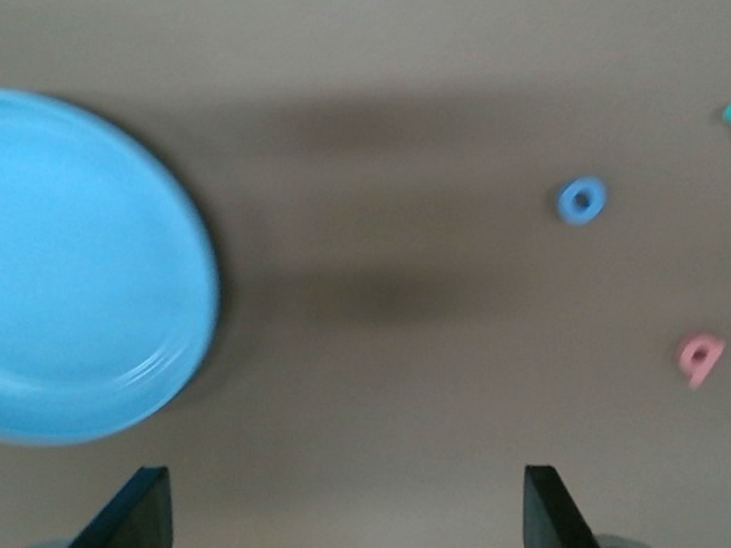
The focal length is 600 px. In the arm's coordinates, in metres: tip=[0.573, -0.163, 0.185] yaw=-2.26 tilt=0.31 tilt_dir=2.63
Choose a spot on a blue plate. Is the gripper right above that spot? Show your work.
Blue plate: pixel (40, 269)
Where the gripper would land: (347, 232)
Gap right in the image ≈ -0.172 m
Gap up in the image ≈ -0.013 m
Image right, in the arm's axes = (cos(yaw), sin(yaw)) = (cos(-2.26), sin(-2.26)) = (-0.636, -0.772)
Image up, in the arm's axes = (-sin(yaw), cos(yaw)) = (0.772, -0.636)
Move = gap right × image right + gap up × image up = -0.172 × (-0.636, -0.772) + (-0.013) × (0.772, -0.636) = (0.099, 0.141) m
New position = tip + move = (0.573, -0.163) + (0.099, 0.141) = (0.672, -0.022) m
Length of the move = √(0.099² + 0.141²) = 0.172 m
Lined up (within 0.02 m)? 0.172 ≥ 0.02, so no
